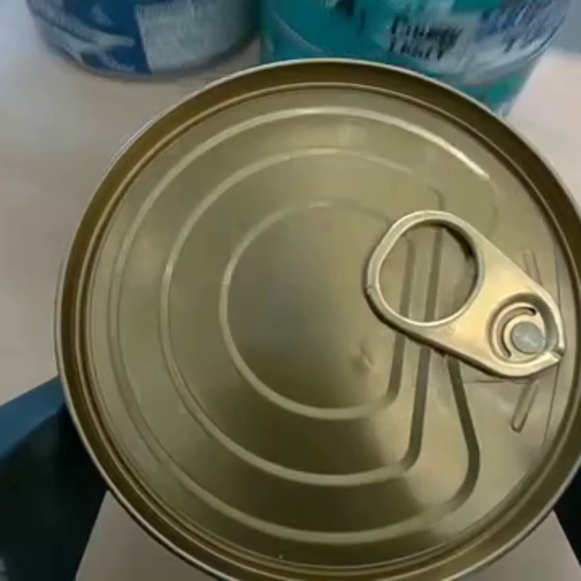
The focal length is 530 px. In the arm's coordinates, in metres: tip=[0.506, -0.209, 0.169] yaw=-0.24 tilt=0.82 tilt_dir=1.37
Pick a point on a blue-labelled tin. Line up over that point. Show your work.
Blue-labelled tin: at (470, 42)
Where the gripper would land: (331, 378)
Offset right in the image: about 0.031 m
Offset up in the image: about 0.066 m
Image right, in the arm's axes = (cos(yaw), sin(yaw)) = (cos(-0.24), sin(-0.24)) = (0.971, -0.238)
Image up, in the arm's axes = (-sin(yaw), cos(yaw)) = (0.238, 0.971)
Move = offset right * image right + offset up * image up = 0.031 * (0.971, -0.238) + 0.066 * (0.238, 0.971) = (0.046, 0.057) m
New position = tip + move = (0.506, -0.209) + (0.046, 0.057) = (0.552, -0.152) m
Length of the move = sqrt(0.046^2 + 0.057^2) = 0.073 m
Lined up to begin with (within 0.02 m)? 0.073 >= 0.02, so no
